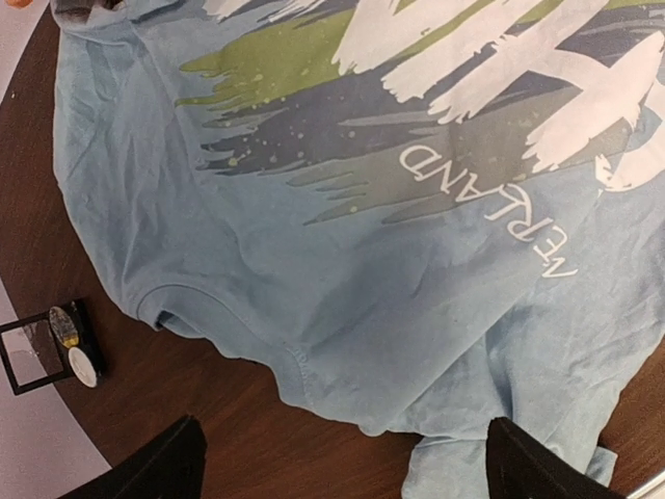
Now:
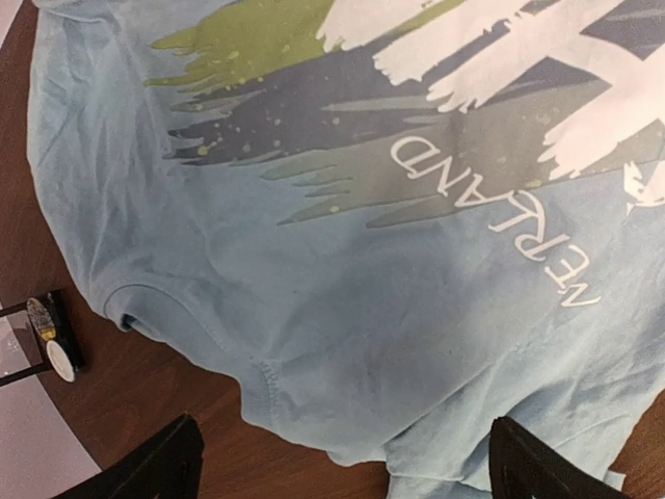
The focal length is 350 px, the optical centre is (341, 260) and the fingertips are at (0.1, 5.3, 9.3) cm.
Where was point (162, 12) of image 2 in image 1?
[188, 38]
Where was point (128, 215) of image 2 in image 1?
[158, 223]
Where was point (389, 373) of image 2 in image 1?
[405, 344]
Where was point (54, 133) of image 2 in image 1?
[83, 148]
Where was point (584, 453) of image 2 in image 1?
[580, 416]
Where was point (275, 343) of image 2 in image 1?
[305, 328]
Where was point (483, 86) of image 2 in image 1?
[475, 100]
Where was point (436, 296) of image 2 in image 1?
[443, 276]
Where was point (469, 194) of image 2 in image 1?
[467, 191]
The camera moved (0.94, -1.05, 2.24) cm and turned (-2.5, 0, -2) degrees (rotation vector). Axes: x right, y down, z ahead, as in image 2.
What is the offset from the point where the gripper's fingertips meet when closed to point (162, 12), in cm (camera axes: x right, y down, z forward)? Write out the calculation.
Same point in image 1: (188, 38)
Lens distortion: too large to triangulate
Depth: about 14.4 cm
Right of the camera: about -10.0 cm
Down from the camera: about -13.8 cm
From the fingertips = (right, down, depth) - fingertips = (-10.0, -13.8, 14.4) - (0.1, 5.3, 9.3) = (-10.1, -19.1, 5.1) cm
Would the fingertips close on that exact spot? no
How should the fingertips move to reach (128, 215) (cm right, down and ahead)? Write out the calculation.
Same point in image 1: (158, 223)
Lens distortion: too large to triangulate
Depth: about 17.5 cm
Right of the camera: about -12.3 cm
Down from the camera: about -2.6 cm
From the fingertips = (right, down, depth) - fingertips = (-12.3, -2.6, 17.5) - (0.1, 5.3, 9.3) = (-12.4, -7.9, 8.2) cm
Would the fingertips close on that exact spot? no
